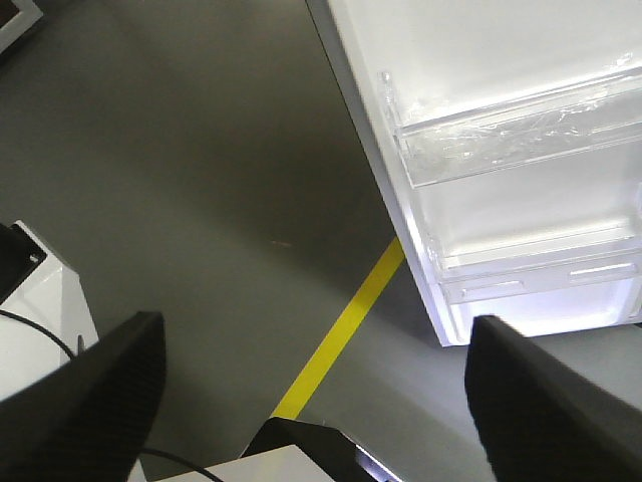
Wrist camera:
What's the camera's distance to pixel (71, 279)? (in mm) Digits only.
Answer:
670
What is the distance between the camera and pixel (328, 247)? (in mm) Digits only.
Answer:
1332
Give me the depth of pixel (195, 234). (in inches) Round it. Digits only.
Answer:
61
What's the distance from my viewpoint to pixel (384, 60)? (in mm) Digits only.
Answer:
436
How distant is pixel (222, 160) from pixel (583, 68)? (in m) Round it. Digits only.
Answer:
1.38
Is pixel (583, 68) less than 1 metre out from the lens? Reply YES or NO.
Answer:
YES.
